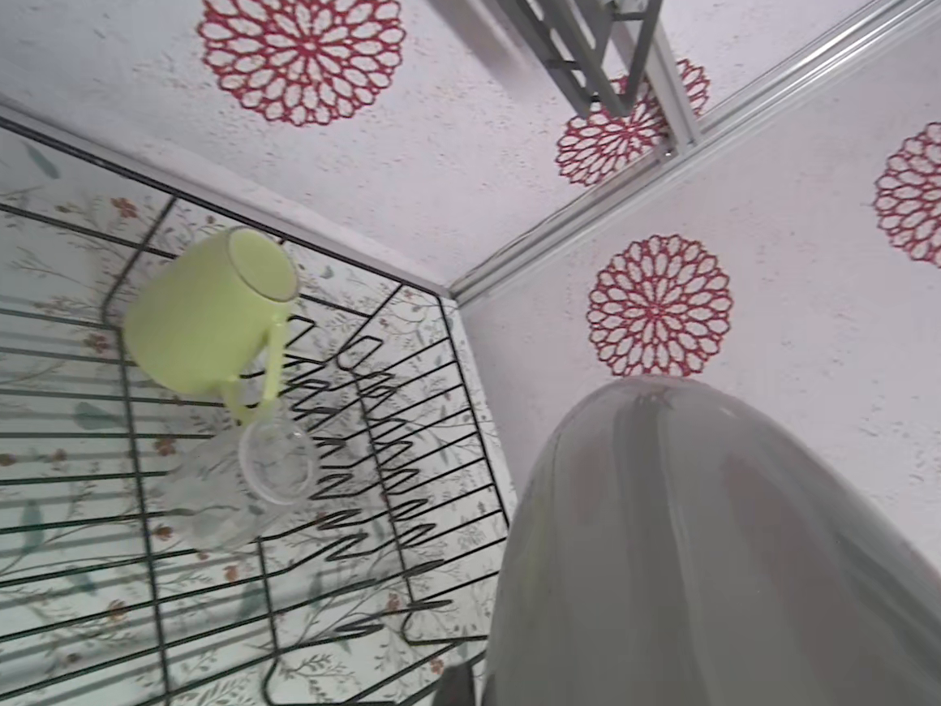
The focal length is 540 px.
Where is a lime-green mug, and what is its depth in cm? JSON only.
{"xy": [209, 312], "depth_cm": 33.8}
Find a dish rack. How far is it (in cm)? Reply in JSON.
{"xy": [58, 690], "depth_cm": 28.9}
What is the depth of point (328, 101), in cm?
50.9
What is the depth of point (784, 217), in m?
0.70
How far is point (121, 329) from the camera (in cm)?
39.1
